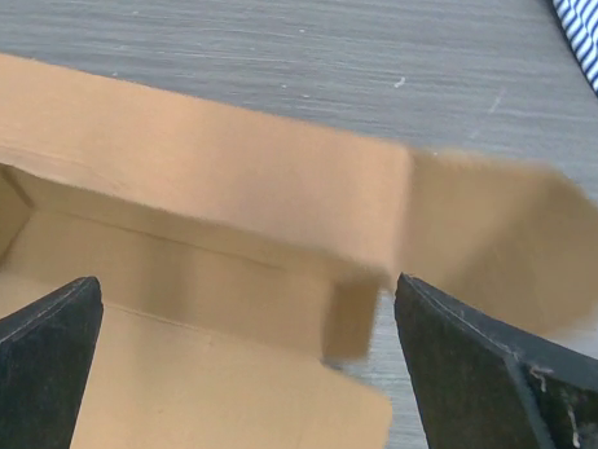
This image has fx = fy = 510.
[request] depth of pixel x=517, y=79
(in mm)
[reply] 493 millimeters
[request] checking depth order, pixel x=553, y=425 or pixel x=387, y=309 nearer the camera?
[reply] pixel x=553, y=425
[request] what depth is pixel x=280, y=3 at
(in mm)
[reply] 474 millimeters
[request] Which sits closer to the camera, pixel x=115, y=436 or pixel x=548, y=23, in this frame?
[reply] pixel x=115, y=436
[request] Range to pixel x=473, y=353 (mm)?
[reply] 101 millimeters
